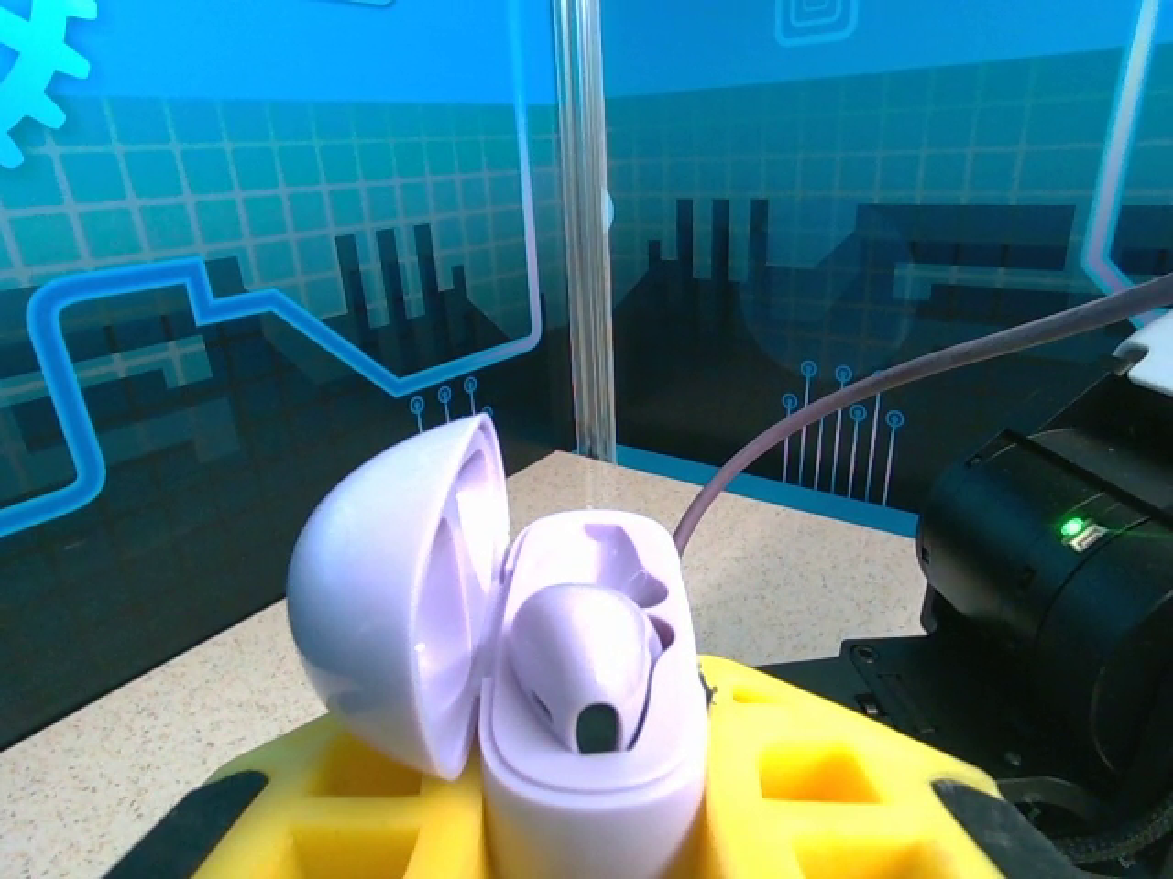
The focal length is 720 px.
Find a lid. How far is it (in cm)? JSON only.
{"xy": [396, 557], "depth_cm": 5.6}
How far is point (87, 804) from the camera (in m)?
0.43
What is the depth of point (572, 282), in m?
0.86
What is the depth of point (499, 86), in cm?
72.1
